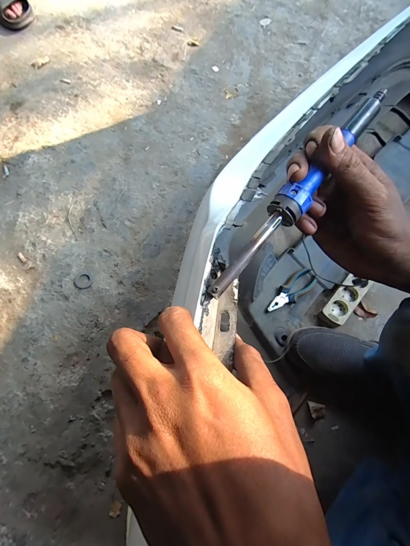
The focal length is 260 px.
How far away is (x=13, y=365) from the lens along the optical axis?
613mm

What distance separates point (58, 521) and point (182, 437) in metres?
0.669

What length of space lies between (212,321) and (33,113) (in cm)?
97.7

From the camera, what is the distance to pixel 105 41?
926 millimetres

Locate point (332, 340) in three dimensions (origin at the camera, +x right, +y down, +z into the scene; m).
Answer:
(0.277, 0.147, 0.571)

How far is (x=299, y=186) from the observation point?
205mm

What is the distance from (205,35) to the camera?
0.934 m

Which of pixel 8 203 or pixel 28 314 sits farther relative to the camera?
pixel 8 203

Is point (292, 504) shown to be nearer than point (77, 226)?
Yes

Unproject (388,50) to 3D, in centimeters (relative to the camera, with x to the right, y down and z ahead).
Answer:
(54.4, -65.9, 77.4)

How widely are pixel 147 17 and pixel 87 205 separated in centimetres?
80.7

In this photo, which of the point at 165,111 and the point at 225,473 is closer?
the point at 225,473

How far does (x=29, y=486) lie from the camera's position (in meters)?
0.534

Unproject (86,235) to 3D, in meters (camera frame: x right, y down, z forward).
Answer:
(-0.320, -0.101, 0.705)

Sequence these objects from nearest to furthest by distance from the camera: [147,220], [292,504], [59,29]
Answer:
[292,504]
[147,220]
[59,29]

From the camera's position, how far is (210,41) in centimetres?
91.4

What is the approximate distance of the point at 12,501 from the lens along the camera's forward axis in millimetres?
530

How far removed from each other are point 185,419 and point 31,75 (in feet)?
3.882

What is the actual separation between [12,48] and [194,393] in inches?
51.67

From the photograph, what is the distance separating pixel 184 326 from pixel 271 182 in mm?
622

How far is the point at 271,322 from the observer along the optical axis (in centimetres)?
61.5

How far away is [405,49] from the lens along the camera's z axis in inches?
30.60

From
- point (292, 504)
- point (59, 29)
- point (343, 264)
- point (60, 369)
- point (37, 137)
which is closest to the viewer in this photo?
point (292, 504)
